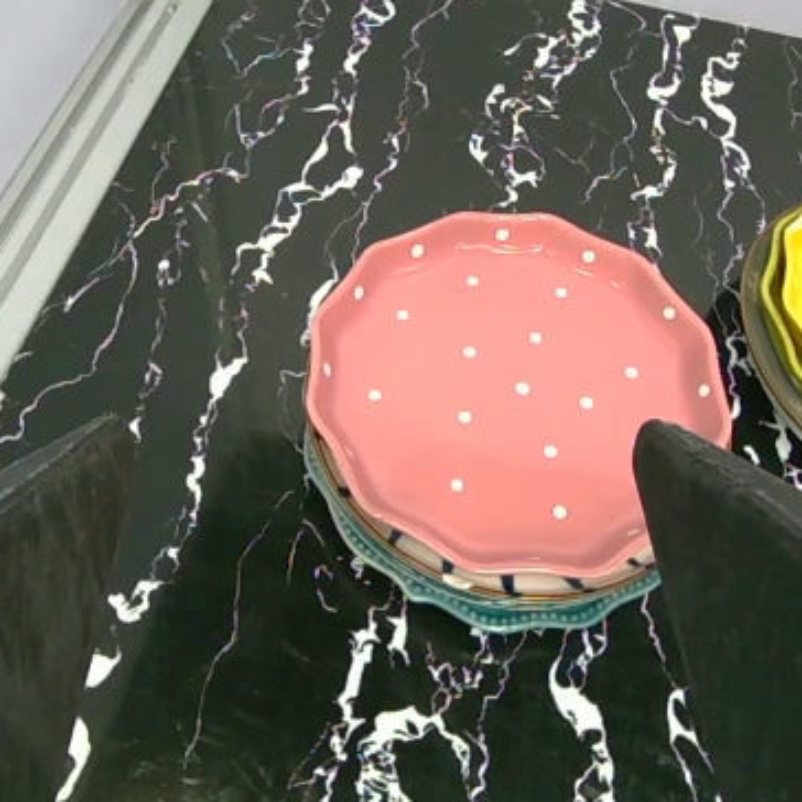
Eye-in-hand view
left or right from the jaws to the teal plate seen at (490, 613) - Right.
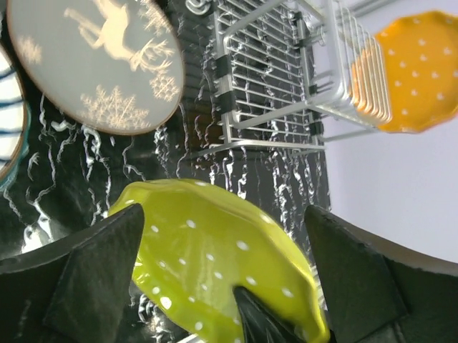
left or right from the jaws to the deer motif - Left.
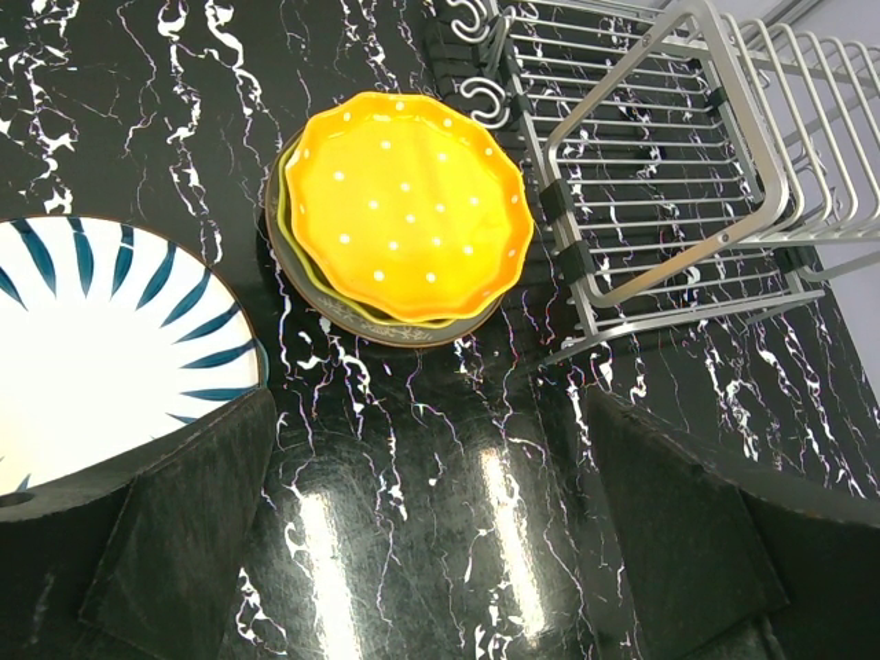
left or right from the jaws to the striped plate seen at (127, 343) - Left.
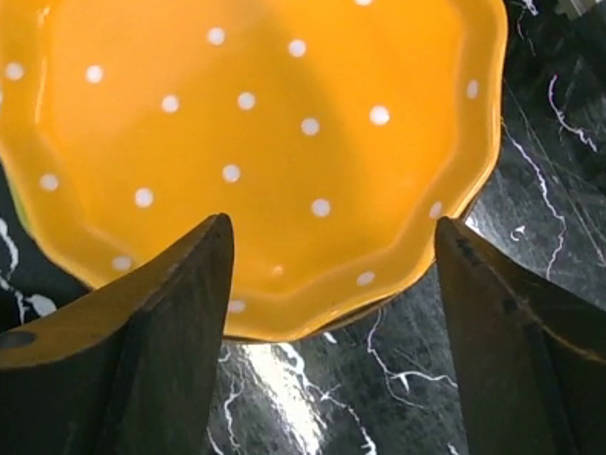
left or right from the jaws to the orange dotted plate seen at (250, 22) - Left.
